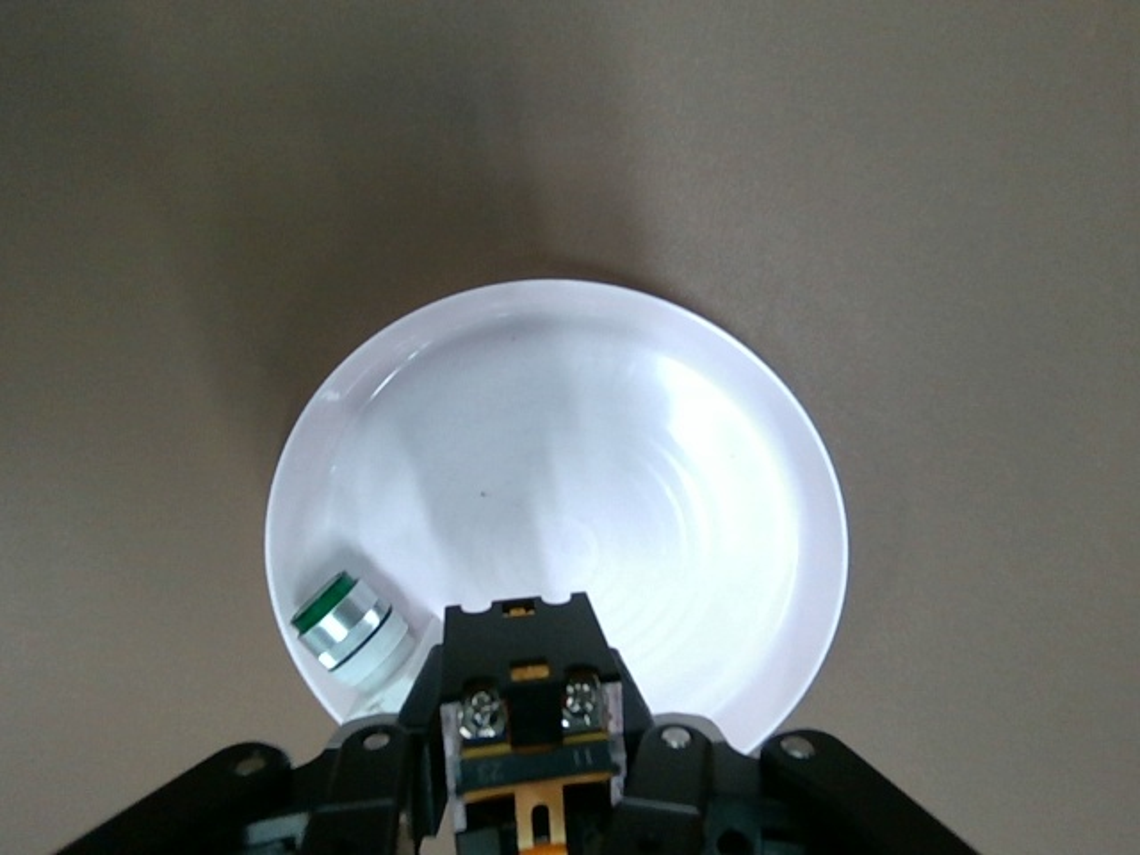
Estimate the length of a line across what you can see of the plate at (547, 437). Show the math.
Physical size ≈ 18.1 cm
Opposite edges: (272, 487), (844, 527)
Size in pixels = sqrt((844 - 272)^2 + (527 - 487)^2) = 573 px
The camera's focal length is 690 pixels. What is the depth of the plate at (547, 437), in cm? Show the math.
Distance = focal length * physical size / size in pixels = 690 * 18.1 / 573 = 21.8 cm
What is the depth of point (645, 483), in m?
0.227
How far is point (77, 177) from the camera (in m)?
0.210
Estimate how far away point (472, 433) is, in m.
0.224
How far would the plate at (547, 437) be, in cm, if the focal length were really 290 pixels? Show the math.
Distance = focal length * physical size / size in pixels = 290 * 18.1 / 573 = 9.2 cm
